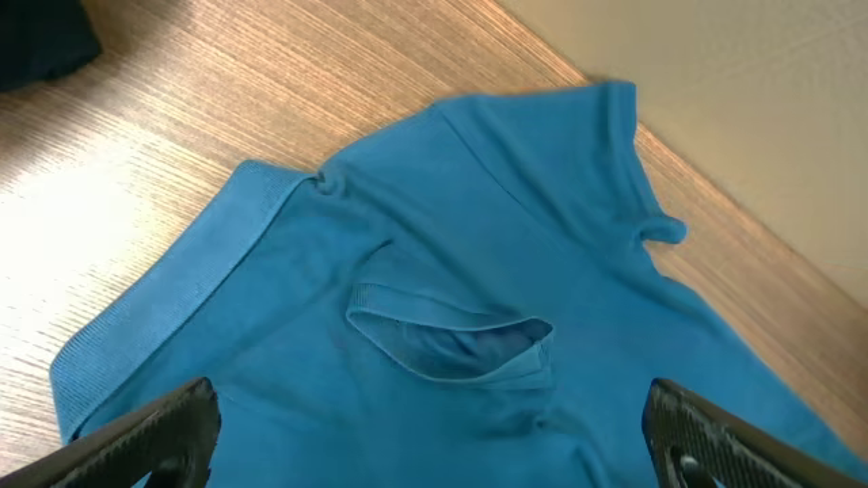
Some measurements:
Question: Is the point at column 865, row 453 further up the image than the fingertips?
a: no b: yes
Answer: a

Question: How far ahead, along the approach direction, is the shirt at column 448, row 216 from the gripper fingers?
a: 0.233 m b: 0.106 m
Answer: a

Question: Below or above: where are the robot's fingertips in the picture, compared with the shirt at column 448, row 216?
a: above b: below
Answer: b

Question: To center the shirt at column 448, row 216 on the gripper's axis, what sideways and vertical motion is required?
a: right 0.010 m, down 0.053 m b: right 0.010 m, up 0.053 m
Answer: a

